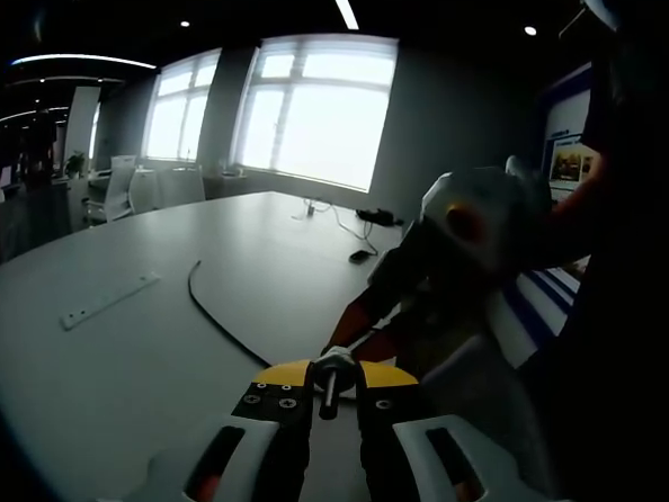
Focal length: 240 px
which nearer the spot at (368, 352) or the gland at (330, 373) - The gland at (330, 373).
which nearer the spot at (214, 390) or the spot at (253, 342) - The spot at (214, 390).
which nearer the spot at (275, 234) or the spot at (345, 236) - The spot at (275, 234).
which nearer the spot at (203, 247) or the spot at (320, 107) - The spot at (203, 247).
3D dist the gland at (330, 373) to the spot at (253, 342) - 13.0 inches.
